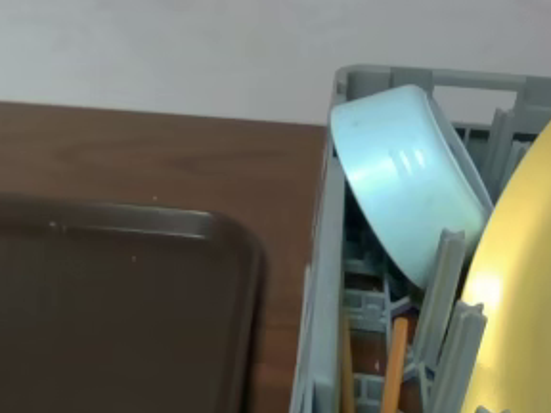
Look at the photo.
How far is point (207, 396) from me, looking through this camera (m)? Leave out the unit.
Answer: 0.307
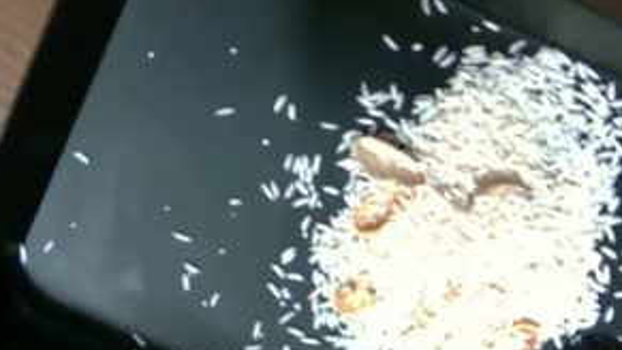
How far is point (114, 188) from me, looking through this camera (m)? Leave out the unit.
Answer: 0.248
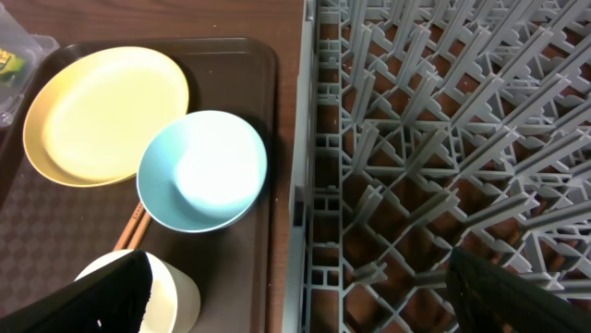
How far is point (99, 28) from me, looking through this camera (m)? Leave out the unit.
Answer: 0.416
